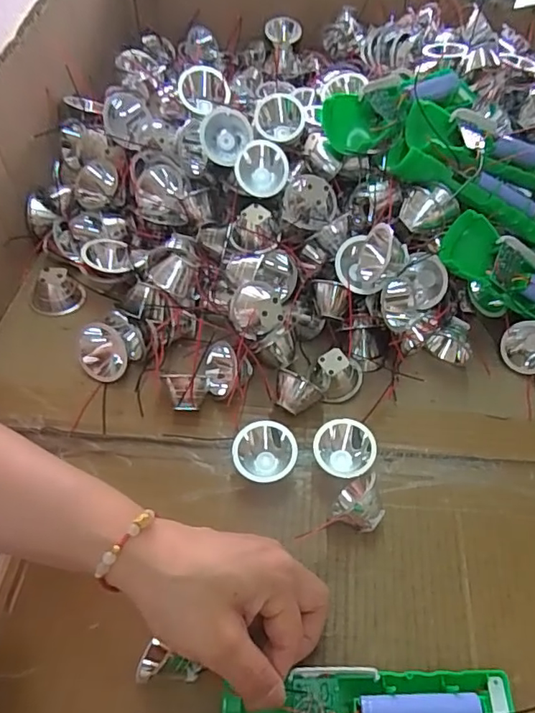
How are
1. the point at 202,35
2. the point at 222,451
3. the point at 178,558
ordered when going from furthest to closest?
1. the point at 202,35
2. the point at 222,451
3. the point at 178,558

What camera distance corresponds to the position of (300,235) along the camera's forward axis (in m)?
0.439

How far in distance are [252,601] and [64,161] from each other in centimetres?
41.0

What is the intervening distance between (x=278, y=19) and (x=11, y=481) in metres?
0.584

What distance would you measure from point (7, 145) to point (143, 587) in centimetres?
34.9

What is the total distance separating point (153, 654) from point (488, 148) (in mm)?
440

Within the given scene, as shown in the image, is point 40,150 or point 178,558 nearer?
point 178,558

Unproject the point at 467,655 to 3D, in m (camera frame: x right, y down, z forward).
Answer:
(0.123, 0.184, 0.293)

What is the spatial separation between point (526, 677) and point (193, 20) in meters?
0.705

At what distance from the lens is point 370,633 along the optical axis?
1.003ft

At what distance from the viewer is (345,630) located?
0.307 metres

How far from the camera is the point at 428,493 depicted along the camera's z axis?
0.365 m

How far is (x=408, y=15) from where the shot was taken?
584 millimetres

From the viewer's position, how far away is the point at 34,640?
1.015ft

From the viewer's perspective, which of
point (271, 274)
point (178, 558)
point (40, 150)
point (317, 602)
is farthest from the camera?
point (40, 150)

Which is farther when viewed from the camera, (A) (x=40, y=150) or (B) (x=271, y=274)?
(A) (x=40, y=150)

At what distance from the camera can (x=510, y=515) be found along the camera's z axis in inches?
13.78

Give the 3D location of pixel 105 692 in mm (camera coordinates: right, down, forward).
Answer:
(-90, 191, 290)

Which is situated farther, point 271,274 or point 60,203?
point 60,203

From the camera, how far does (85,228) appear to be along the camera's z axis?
18.41 inches

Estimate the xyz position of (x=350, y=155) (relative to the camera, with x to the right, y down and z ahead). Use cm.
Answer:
(7.3, -16.4, 45.6)

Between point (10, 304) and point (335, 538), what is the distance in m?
0.312

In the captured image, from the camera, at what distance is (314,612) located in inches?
11.21
